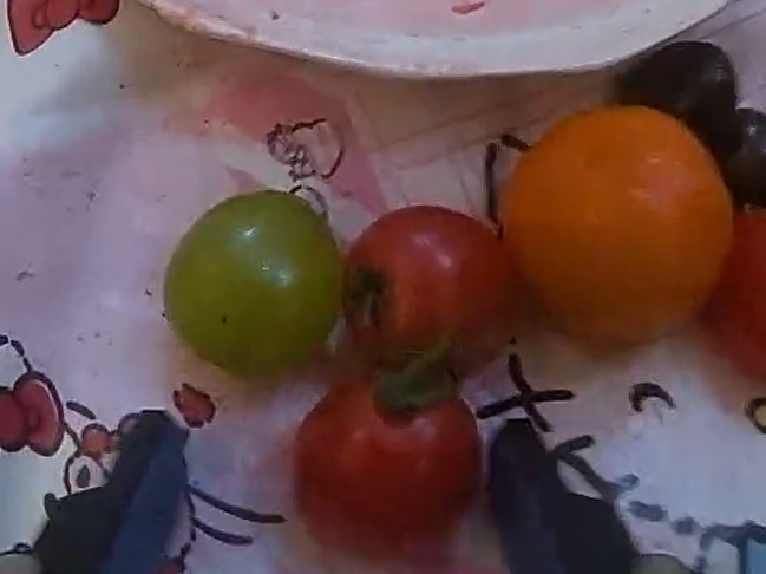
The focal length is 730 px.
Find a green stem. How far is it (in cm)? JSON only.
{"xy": [413, 390], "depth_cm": 10.6}
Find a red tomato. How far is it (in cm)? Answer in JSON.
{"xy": [430, 285], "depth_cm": 11.7}
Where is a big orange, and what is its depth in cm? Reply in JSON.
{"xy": [619, 223], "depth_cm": 11.3}
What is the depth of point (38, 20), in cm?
14.0
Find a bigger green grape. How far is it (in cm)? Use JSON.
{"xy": [255, 282], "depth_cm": 11.2}
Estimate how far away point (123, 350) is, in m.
0.129
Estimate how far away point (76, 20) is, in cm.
13.7
